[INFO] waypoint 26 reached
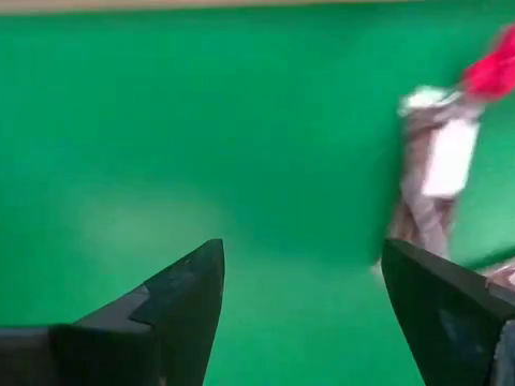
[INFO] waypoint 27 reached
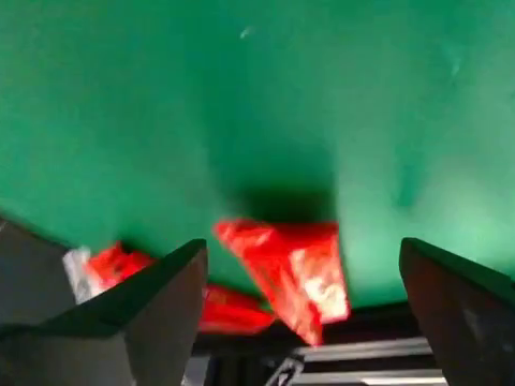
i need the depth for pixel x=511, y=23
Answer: 6.0 cm
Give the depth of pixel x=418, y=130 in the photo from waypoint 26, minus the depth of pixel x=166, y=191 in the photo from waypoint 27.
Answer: 4.2 cm
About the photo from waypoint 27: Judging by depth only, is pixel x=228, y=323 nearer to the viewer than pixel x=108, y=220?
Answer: nope
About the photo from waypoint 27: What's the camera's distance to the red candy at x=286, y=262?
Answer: 10.3 cm
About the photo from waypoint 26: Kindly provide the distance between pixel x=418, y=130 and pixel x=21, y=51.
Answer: 21.0 cm
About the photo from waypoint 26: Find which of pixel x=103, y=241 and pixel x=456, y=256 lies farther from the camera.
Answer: pixel x=103, y=241
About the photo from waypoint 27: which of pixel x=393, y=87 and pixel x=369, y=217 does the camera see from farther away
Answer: pixel x=369, y=217
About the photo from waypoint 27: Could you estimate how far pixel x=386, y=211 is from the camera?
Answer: 10.8 cm
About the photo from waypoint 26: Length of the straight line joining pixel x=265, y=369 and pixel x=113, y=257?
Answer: 10.2 cm
